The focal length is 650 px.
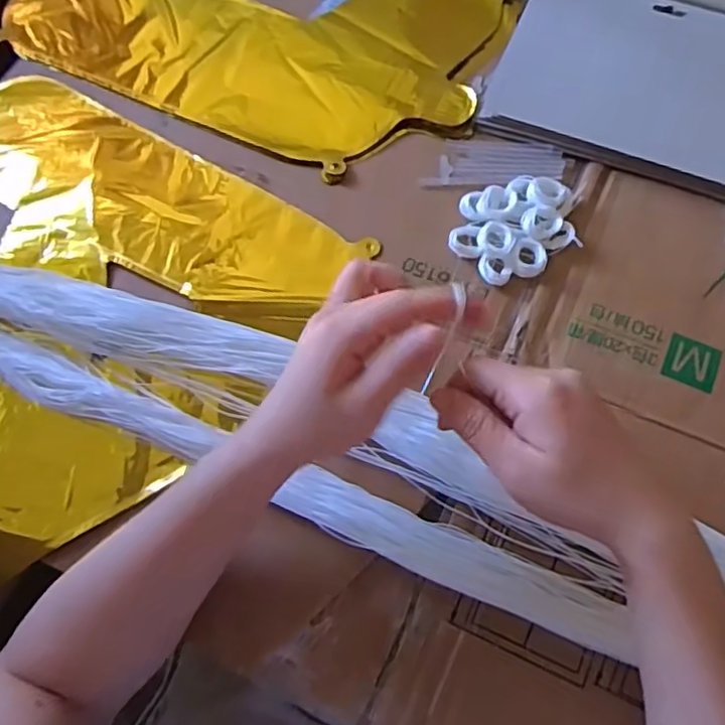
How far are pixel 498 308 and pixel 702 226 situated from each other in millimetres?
165

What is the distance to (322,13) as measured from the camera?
0.563 m

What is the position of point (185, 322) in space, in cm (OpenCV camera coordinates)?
(-12.0, -2.7, 44.0)

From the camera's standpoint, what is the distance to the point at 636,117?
49.3 centimetres

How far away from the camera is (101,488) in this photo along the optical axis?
16.98 inches

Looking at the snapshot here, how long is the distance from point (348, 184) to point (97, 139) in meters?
0.209

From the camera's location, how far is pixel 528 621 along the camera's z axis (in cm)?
38.7

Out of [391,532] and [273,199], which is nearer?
[391,532]

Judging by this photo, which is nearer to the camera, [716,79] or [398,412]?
[398,412]

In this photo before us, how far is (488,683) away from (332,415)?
20.3 cm

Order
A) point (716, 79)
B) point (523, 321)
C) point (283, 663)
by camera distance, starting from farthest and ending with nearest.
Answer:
1. point (716, 79)
2. point (523, 321)
3. point (283, 663)

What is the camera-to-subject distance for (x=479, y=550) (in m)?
0.397

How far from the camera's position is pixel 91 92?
54.5 cm

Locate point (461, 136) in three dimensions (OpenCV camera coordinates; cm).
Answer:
(7.8, -17.9, 51.1)

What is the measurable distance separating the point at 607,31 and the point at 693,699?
1.583 ft

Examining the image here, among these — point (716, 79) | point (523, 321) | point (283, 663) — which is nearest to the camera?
point (283, 663)

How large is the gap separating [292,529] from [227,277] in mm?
185

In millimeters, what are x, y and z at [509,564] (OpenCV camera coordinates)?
(89, 123, 394)

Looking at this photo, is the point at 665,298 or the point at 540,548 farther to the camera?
the point at 665,298

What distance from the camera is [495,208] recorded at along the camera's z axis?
1.528 ft

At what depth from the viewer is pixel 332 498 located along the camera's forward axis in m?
0.404

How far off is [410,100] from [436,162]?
58 mm

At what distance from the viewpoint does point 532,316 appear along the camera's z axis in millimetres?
447
